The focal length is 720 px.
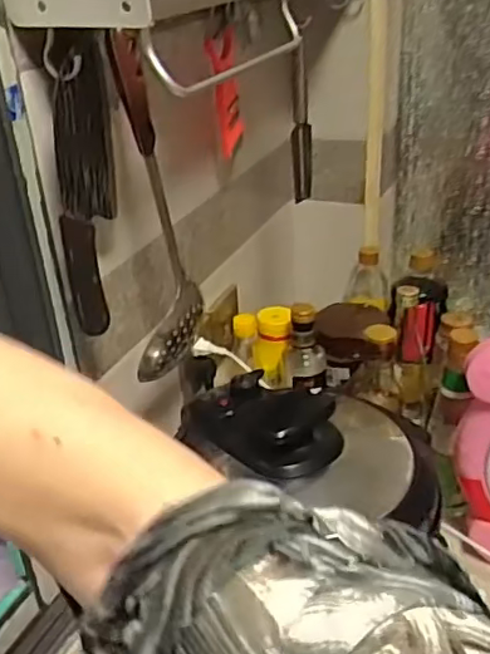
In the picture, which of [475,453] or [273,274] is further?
[273,274]

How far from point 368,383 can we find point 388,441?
0.965 ft

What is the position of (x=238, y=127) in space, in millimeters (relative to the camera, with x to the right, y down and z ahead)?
(-9, -247, 895)

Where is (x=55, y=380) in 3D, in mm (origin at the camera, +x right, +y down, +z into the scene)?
(-73, 21, 275)

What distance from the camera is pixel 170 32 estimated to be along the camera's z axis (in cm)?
84.7

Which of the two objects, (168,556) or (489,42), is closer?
(168,556)

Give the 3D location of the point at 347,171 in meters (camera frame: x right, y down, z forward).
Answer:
(0.172, -0.261, 1.219)

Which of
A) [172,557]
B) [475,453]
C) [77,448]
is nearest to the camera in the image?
[172,557]

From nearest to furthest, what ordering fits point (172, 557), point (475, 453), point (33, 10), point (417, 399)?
point (172, 557) → point (33, 10) → point (475, 453) → point (417, 399)

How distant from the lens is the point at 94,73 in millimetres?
607

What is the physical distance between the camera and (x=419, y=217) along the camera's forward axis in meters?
1.37

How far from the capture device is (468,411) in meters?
0.90

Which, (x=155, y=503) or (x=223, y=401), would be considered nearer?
(x=155, y=503)

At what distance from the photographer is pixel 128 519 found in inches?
9.62

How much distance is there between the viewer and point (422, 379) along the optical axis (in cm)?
114.7

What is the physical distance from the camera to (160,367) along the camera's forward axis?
2.414 feet

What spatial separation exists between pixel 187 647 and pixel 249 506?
4.8cm

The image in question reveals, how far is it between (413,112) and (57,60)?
845 mm

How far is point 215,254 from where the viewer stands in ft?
3.35

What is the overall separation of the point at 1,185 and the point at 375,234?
82.4 cm

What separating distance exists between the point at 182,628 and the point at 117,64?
1.739ft

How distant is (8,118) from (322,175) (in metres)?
0.76

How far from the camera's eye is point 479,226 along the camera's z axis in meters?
1.37
